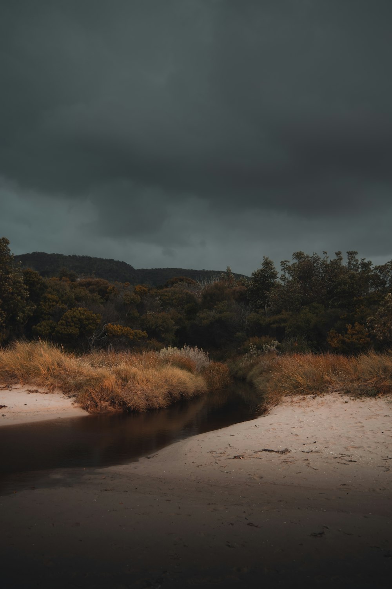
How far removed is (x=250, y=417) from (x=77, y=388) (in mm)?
6131

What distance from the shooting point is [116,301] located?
95.8 feet

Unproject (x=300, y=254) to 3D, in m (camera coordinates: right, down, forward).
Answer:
(8.85, -3.40, 32.59)

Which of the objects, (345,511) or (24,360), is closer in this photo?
(345,511)

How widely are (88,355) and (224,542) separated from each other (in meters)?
14.7

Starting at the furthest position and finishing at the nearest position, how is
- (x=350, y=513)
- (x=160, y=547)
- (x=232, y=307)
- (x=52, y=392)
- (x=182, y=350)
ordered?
(x=232, y=307) > (x=182, y=350) > (x=52, y=392) > (x=350, y=513) > (x=160, y=547)

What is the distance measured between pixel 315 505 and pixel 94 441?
230 inches

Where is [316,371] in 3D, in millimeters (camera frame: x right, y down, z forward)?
(4148, 2629, 13195)

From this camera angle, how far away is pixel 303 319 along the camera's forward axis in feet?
86.5

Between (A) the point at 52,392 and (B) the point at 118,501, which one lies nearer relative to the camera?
(B) the point at 118,501

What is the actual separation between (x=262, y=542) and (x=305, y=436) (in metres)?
4.45

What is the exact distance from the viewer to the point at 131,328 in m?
26.5

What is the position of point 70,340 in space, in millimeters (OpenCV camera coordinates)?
(-7149, 2621, 21891)

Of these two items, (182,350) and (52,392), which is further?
(182,350)

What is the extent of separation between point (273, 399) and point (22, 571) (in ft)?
34.2

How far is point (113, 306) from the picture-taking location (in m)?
27.9

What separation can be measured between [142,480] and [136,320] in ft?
73.7

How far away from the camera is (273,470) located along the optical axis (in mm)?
6188

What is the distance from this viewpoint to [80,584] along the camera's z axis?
322cm

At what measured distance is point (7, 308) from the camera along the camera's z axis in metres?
21.4

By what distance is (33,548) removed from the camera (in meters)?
3.80

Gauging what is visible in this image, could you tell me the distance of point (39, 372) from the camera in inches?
558

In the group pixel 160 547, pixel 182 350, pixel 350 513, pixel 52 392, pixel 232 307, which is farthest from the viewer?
pixel 232 307
